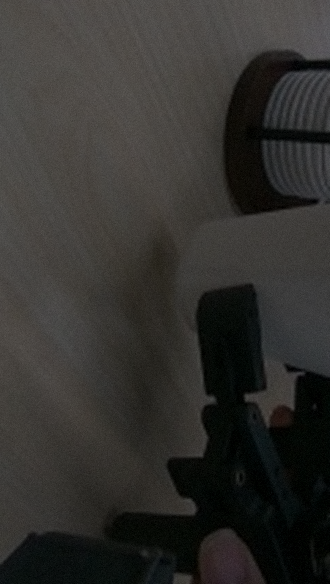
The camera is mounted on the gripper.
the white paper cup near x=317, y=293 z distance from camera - 22.3 cm.
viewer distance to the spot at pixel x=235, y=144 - 31.7 cm.
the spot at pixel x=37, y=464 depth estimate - 26.3 cm.
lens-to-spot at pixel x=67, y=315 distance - 25.7 cm.
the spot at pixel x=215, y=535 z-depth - 22.3 cm.
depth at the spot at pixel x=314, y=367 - 24.0 cm.
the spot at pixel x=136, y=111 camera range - 26.2 cm.
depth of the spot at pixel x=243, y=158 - 32.0 cm.
